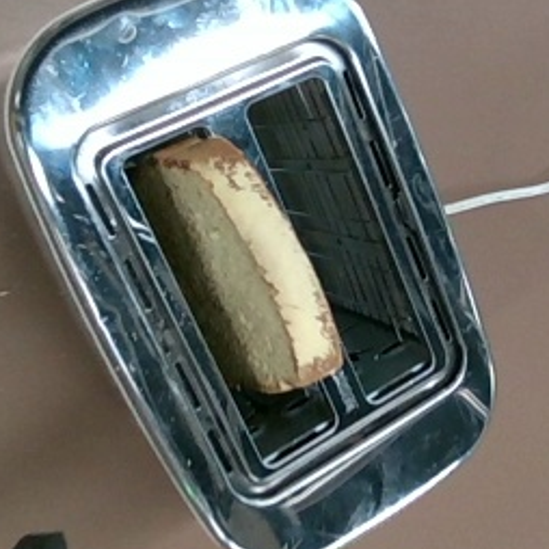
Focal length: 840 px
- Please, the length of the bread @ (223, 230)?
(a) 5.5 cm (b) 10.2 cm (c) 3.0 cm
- (b) 10.2 cm
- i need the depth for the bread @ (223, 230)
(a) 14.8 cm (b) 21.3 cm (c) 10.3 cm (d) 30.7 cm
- (d) 30.7 cm
